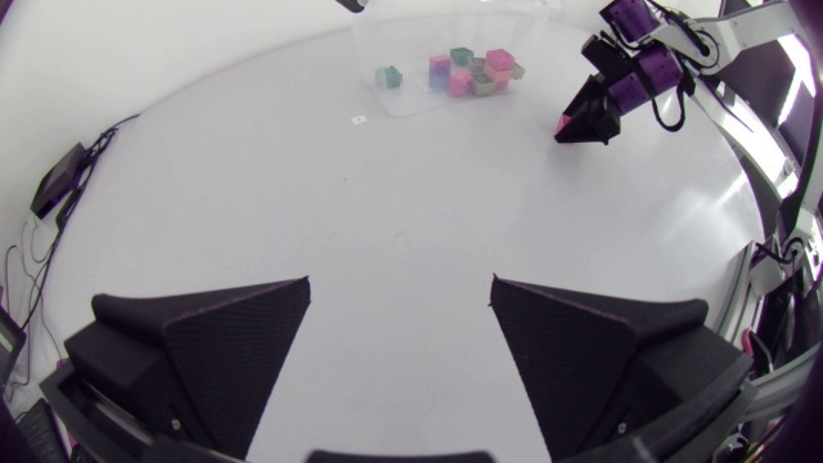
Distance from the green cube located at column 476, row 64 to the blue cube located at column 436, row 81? 2.4 inches
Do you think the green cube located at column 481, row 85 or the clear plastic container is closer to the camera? the clear plastic container
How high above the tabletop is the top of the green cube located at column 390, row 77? 3.0 inches
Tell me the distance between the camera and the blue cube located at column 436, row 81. 13.8 inches
